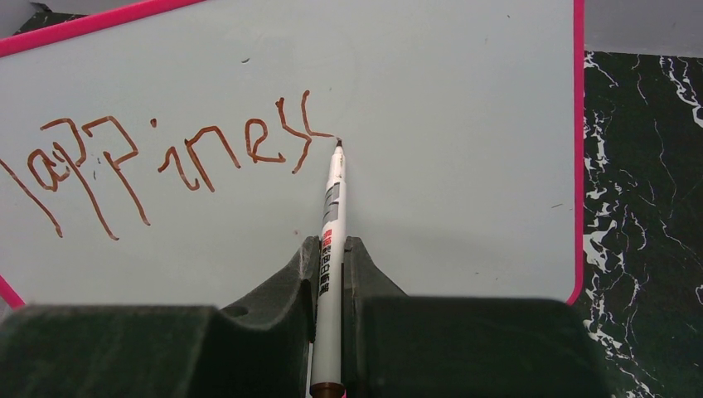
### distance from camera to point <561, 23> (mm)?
Roughly 195 millimeters from the viewpoint.

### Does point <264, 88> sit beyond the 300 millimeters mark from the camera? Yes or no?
No

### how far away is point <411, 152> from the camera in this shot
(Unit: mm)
It's about 201 millimeters away.

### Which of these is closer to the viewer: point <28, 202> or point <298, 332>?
Pretty sure it's point <298, 332>.

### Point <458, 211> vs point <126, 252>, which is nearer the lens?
I'd say point <126, 252>.

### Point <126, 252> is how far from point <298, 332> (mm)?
That's roughly 160 millimeters.

